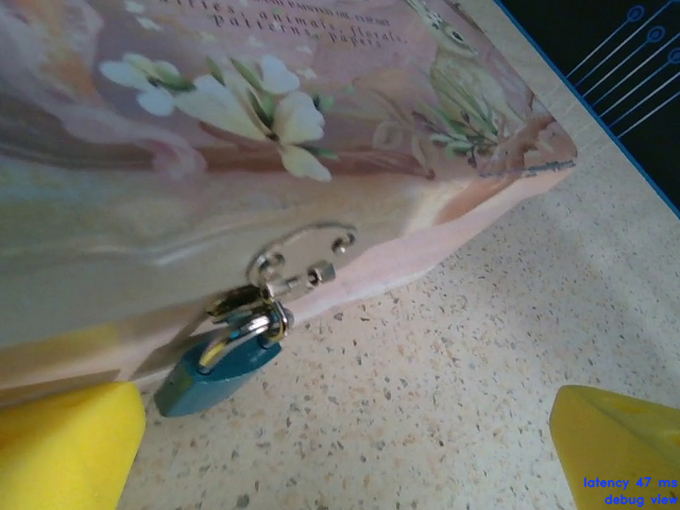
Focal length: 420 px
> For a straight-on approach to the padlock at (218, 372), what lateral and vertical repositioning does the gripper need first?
Jog 1.1 inches left and 0.3 inches up.
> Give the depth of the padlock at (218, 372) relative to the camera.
I'd say 3.7 inches.
